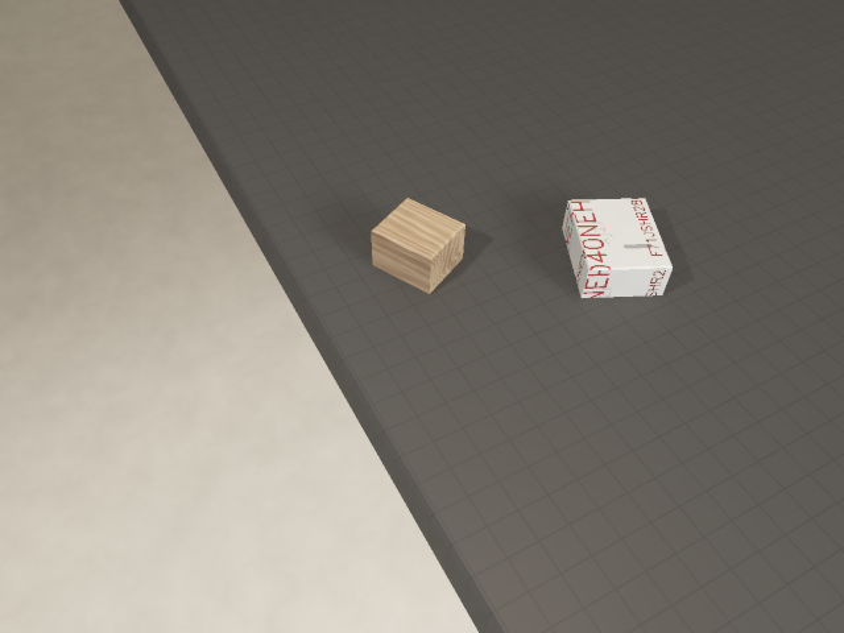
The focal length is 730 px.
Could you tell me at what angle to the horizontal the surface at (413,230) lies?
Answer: Around 0 deg
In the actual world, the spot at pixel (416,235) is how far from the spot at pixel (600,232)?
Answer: Around 9.6 cm
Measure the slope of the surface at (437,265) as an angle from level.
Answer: Around 90 deg
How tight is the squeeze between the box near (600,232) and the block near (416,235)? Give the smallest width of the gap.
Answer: Around 5.9 cm
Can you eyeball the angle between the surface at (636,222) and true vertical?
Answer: Around 90 deg
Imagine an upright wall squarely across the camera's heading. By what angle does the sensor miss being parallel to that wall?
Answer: Around 49 deg
